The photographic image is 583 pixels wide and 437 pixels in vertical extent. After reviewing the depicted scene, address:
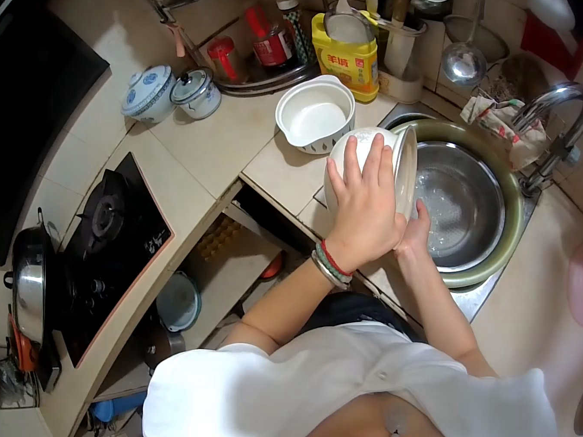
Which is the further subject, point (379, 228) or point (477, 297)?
point (477, 297)

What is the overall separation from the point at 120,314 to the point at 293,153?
65.0 cm

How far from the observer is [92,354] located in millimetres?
596

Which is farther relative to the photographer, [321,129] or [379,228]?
[321,129]

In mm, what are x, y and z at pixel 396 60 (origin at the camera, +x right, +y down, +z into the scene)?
(229, -356, 481)

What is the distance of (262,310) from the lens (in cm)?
33.8

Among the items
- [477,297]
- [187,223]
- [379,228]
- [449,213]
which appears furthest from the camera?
[187,223]

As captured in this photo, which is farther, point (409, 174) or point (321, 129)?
point (321, 129)

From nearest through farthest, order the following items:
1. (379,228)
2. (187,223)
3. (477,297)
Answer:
(379,228) → (477,297) → (187,223)

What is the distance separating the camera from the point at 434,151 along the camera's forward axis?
59.4 centimetres

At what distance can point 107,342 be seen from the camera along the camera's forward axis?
1.969 feet

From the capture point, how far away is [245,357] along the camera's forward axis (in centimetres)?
21.7

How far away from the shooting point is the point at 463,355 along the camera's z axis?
295 mm

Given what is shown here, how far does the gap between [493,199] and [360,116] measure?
0.377m

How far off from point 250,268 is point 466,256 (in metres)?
0.926

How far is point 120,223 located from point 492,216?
101.3 cm

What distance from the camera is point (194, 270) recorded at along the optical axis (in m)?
1.258

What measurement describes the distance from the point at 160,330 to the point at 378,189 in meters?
1.273

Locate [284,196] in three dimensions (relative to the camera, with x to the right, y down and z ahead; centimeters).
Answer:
(-1.5, -4.8, 58.8)

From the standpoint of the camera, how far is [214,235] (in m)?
1.315

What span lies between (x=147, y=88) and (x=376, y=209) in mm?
789

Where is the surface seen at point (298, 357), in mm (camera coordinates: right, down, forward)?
(6, 134, 230)

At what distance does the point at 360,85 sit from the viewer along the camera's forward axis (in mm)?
538
